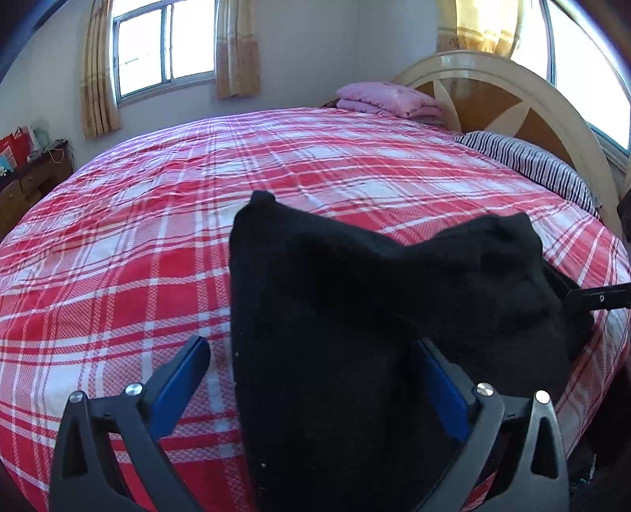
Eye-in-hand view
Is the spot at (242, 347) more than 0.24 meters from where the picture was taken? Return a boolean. False
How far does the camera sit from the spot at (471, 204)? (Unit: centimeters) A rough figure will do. 27 centimeters.
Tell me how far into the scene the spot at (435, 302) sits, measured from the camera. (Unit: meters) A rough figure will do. 0.12 meters.
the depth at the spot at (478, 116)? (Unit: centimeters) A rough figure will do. 84 centimeters.
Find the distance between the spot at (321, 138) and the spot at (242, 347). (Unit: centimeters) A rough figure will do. 51 centimeters.
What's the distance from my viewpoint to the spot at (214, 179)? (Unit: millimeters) 311 millimeters.
